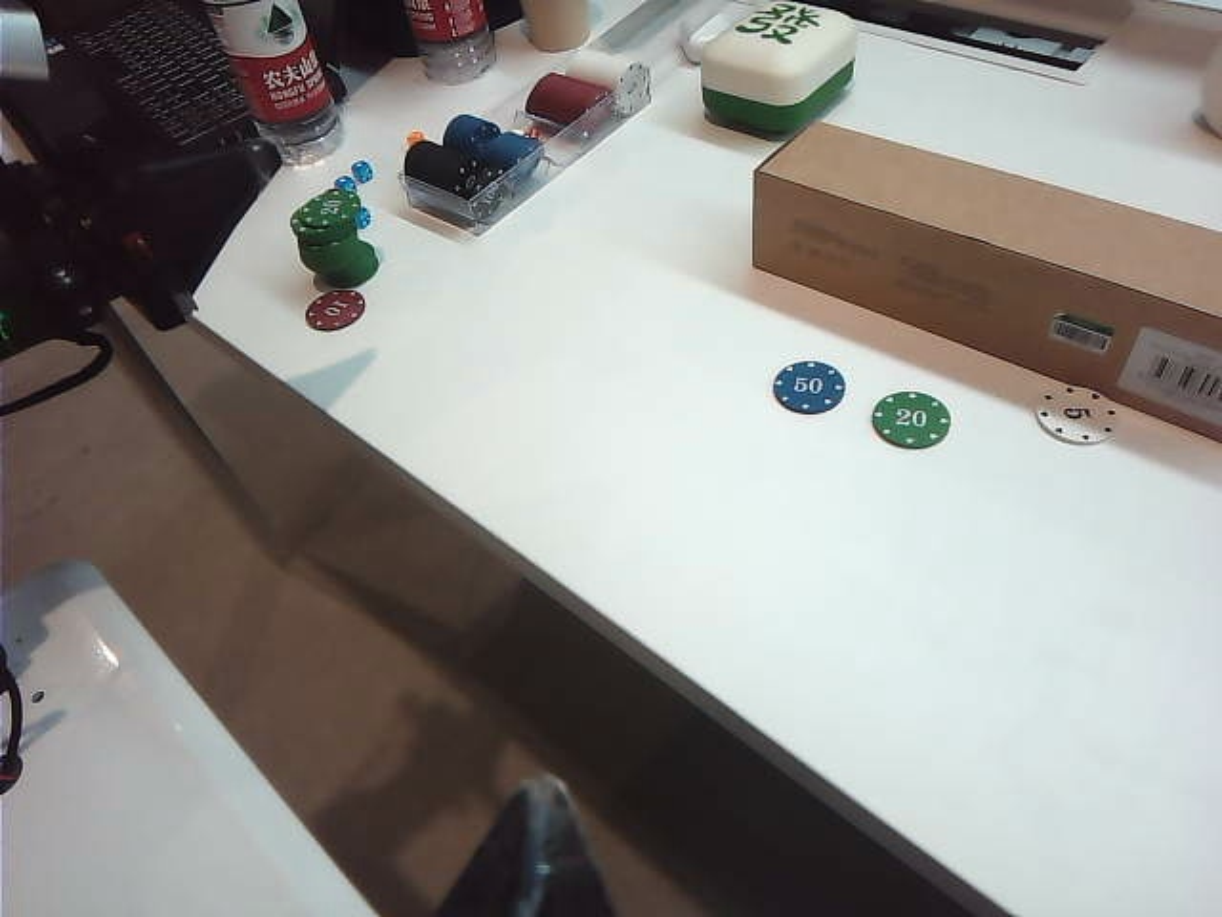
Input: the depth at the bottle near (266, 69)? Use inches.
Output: 25.4 in
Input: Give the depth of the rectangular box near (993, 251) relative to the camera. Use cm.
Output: 43.5 cm
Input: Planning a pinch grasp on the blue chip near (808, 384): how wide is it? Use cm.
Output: 4.0 cm
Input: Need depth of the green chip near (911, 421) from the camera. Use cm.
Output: 45.1 cm
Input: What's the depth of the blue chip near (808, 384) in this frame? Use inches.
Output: 18.8 in
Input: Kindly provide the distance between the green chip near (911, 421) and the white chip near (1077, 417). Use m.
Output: 0.080 m
